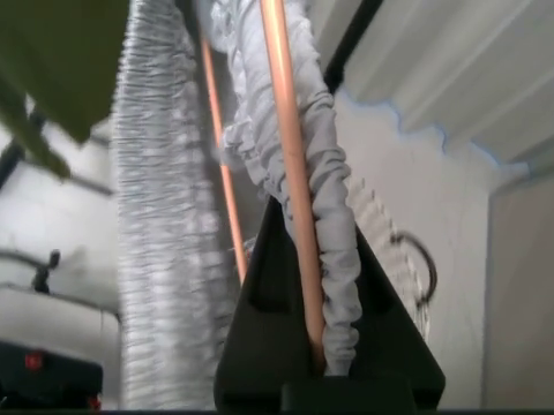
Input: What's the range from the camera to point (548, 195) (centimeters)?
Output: About 120 cm
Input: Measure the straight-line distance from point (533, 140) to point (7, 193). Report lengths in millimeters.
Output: About 1747 mm
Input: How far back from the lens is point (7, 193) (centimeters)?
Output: About 103 cm
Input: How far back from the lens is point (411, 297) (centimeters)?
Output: About 73 cm
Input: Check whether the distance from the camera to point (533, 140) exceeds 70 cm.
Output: Yep
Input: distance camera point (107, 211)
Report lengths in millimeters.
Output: About 1078 mm
